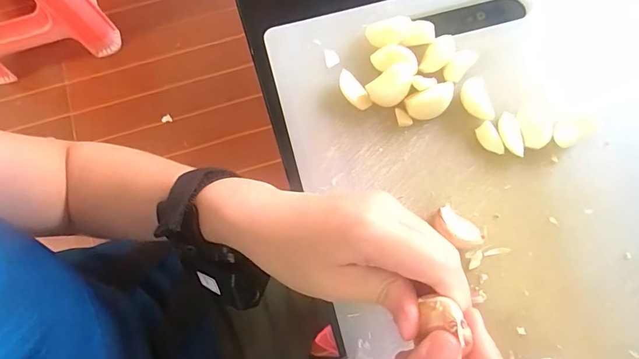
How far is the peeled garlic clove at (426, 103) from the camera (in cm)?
26.7
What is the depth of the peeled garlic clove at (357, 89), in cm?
27.6
